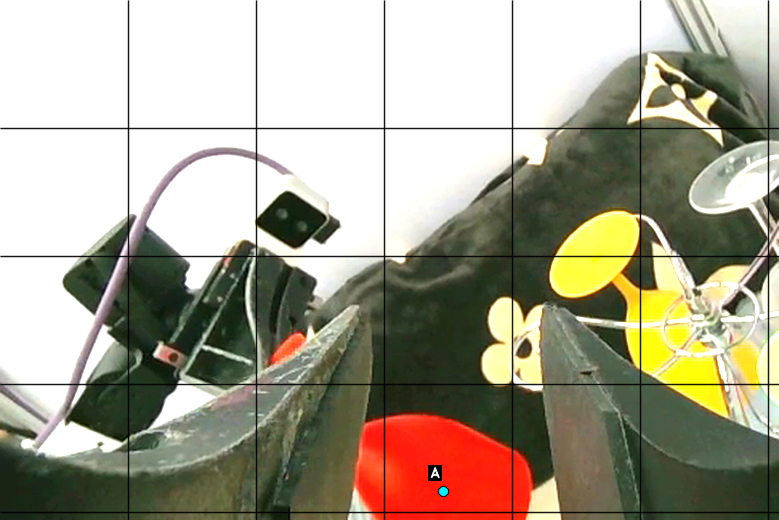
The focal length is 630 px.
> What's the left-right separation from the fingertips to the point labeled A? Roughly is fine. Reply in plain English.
Probably 14 mm to the left.
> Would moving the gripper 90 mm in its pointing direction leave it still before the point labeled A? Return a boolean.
False
